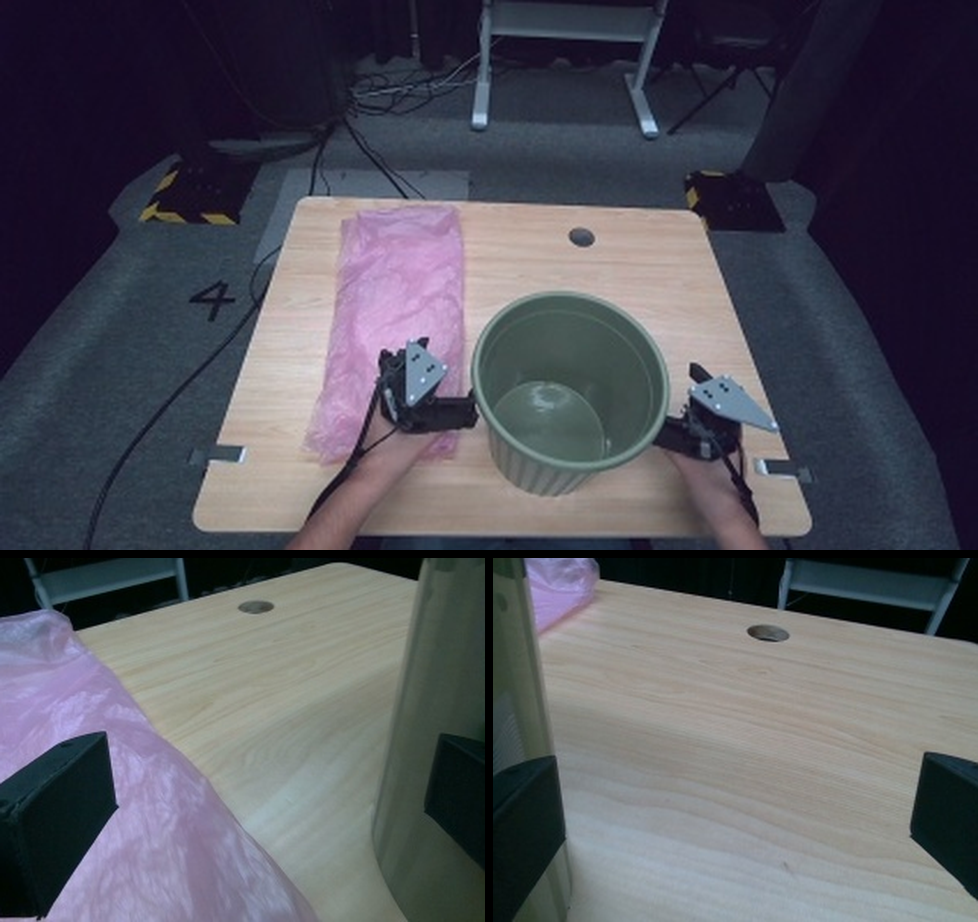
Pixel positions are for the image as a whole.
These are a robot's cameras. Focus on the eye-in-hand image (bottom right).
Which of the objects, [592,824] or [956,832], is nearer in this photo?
[956,832]

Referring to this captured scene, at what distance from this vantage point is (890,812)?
0.225 metres

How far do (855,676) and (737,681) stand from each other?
0.119 m

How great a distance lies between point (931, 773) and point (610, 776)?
182mm

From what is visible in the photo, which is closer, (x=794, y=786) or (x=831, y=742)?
(x=794, y=786)

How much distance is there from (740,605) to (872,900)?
16.00 inches

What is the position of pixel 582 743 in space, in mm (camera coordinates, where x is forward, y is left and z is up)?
(240, 107, -2)

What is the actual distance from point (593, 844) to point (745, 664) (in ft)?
0.759

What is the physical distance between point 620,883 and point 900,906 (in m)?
0.136

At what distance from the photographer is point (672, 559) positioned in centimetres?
183.5

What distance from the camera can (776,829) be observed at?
0.674 feet

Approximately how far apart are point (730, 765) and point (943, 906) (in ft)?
0.446

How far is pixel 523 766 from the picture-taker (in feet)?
0.259

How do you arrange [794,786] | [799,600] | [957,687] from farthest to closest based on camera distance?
[799,600]
[957,687]
[794,786]

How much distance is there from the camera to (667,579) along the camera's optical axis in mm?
1844

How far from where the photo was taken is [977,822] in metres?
0.078

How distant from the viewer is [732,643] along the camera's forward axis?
39.0cm

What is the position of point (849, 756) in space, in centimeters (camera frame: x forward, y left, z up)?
(26.2, -8.0, -1.2)

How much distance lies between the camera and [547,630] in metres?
0.373

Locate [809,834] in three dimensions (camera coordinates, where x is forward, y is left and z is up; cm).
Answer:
(20.6, -4.1, -5.3)

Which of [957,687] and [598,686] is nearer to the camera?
[598,686]

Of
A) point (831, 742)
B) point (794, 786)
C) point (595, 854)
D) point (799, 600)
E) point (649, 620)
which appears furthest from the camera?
point (799, 600)

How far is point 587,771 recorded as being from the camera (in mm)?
221
